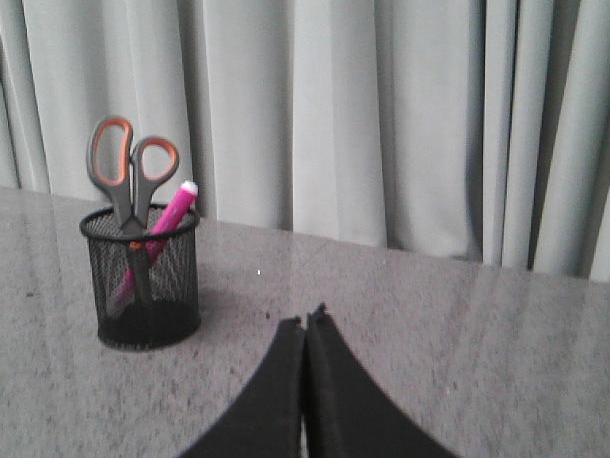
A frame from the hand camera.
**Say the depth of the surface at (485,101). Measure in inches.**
About 21.8 in

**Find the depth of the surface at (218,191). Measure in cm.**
About 69.9 cm

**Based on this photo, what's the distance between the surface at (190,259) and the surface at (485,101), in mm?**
About 375 mm

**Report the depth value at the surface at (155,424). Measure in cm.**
About 30.9 cm

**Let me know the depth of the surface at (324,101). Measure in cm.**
About 60.1 cm

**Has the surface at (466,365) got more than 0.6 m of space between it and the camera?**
No

